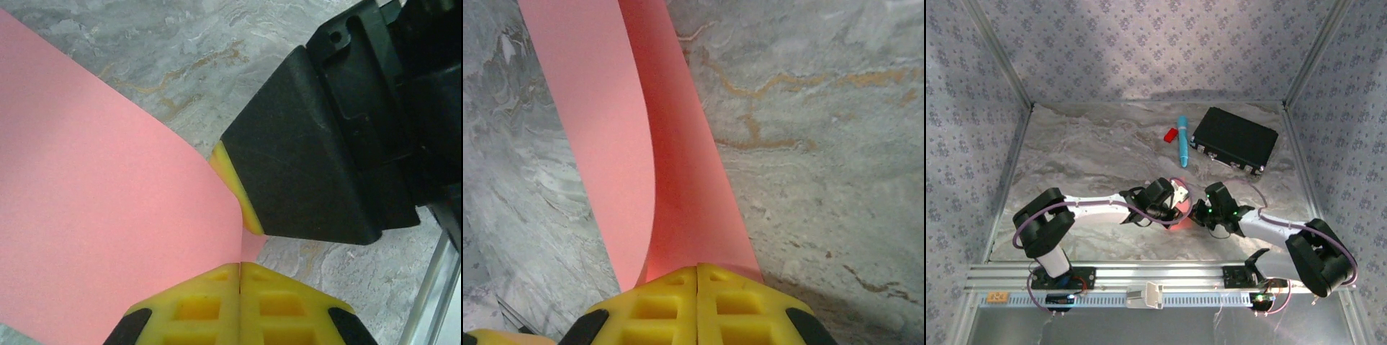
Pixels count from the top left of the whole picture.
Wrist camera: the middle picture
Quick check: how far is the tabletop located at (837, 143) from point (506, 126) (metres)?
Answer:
Roughly 0.260 m.
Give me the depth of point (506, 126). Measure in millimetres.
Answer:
I'd say 237 mm.
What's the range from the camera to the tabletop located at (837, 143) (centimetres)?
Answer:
Close to 6.8 cm.
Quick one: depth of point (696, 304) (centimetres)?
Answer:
It's 6.7 cm away.
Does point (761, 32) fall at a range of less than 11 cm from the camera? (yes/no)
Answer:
yes
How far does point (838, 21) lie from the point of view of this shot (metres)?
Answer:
Roughly 0.061 m.
